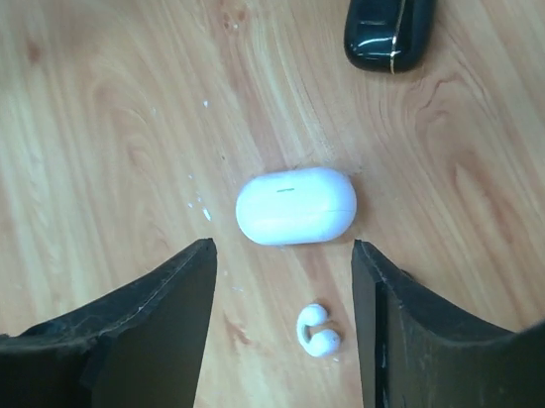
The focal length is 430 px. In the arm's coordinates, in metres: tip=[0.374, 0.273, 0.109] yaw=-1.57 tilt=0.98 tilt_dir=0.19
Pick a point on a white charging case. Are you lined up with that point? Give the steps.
White charging case: pixel (297, 204)
Where the gripper would land if lowered vertically: (332, 245)
Offset right in the picture ≈ -0.013 m
Offset up in the picture ≈ 0.022 m
Picture right, in the arm's axes = (cos(yaw), sin(yaw)) = (cos(-1.57), sin(-1.57)) = (0.001, -1.000)
Picture up, in the arm's axes = (-sin(yaw), cos(yaw)) = (1.000, 0.001)
Move = offset right × picture right + offset up × picture up = -0.013 × (0.001, -1.000) + 0.022 × (1.000, 0.001) = (0.022, 0.013) m
Goal = tip + move = (0.374, 0.273) + (0.022, 0.013) = (0.396, 0.286) m
Length of the move = √(0.022² + 0.013²) = 0.026 m
Lined up (within 0.02 m)? 0.026 ≥ 0.02, so no
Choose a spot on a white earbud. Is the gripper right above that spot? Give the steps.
White earbud: pixel (321, 345)
Where the gripper would land if lowered vertically: (332, 245)
Offset right in the picture ≈ -0.004 m
Offset up in the picture ≈ -0.052 m
Picture right, in the arm's axes = (cos(yaw), sin(yaw)) = (cos(-1.57), sin(-1.57)) = (0.001, -1.000)
Picture up, in the arm's axes = (-sin(yaw), cos(yaw)) = (1.000, 0.001)
Move = offset right × picture right + offset up × picture up = -0.004 × (0.001, -1.000) + (-0.052) × (1.000, 0.001) = (-0.052, 0.004) m
Goal = tip + move = (0.374, 0.273) + (-0.052, 0.004) = (0.322, 0.277) m
Length of the move = √((-0.052)² + 0.004²) = 0.052 m
Lined up (within 0.02 m)? 0.052 ≥ 0.02, so no
